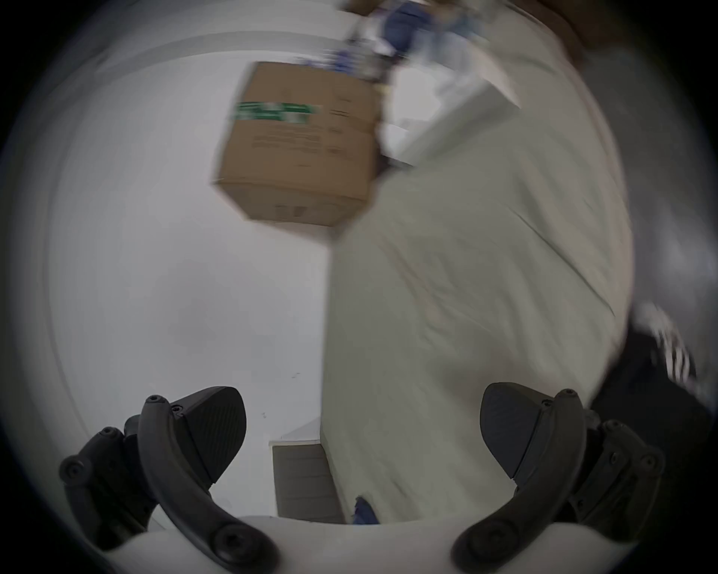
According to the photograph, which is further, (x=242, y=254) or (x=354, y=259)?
(x=242, y=254)

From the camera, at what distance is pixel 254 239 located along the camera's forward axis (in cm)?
107.8

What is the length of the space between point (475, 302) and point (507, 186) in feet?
0.57

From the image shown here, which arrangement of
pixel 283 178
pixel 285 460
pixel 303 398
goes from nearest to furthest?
1. pixel 283 178
2. pixel 285 460
3. pixel 303 398

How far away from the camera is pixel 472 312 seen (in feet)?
0.94

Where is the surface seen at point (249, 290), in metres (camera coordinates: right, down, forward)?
(-0.626, 0.016, 1.119)

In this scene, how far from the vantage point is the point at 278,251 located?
1136mm

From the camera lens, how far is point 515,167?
0.671ft

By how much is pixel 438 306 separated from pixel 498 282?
0.13 metres

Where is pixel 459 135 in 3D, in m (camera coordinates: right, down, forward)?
(0.176, -0.266, 0.282)

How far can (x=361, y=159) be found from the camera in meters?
0.59

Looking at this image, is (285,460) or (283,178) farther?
(285,460)

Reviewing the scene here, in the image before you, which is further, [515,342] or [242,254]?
[242,254]

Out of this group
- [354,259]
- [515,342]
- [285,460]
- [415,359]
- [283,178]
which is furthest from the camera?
[285,460]

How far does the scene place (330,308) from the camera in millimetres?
1187

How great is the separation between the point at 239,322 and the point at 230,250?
425mm

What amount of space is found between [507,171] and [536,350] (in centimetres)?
23.7

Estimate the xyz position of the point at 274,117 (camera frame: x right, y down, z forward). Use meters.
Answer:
(-0.254, -0.512, 0.473)

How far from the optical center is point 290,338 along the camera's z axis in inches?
48.98

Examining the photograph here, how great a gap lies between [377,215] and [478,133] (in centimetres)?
41.4

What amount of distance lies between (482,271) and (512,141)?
0.655 ft

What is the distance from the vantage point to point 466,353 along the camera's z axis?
0.29 metres

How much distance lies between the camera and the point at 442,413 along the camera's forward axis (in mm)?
304
